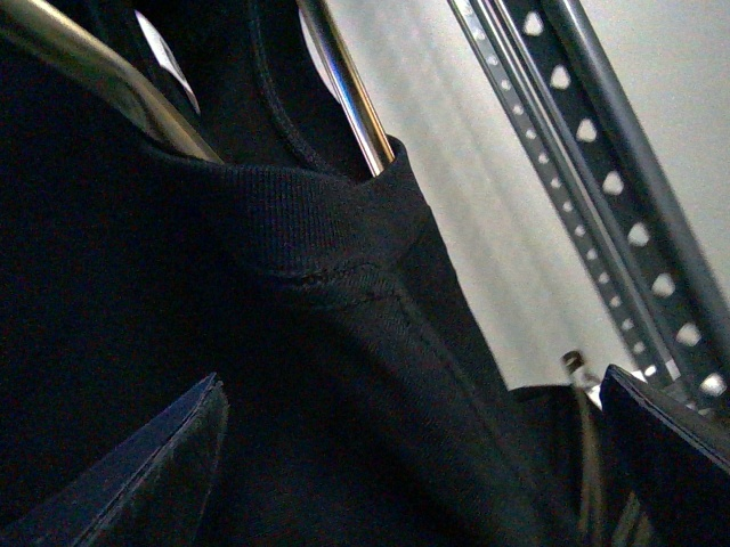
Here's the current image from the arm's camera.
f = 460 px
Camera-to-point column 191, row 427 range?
about 83 millimetres
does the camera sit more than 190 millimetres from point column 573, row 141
yes
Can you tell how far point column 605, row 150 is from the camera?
about 390 millimetres
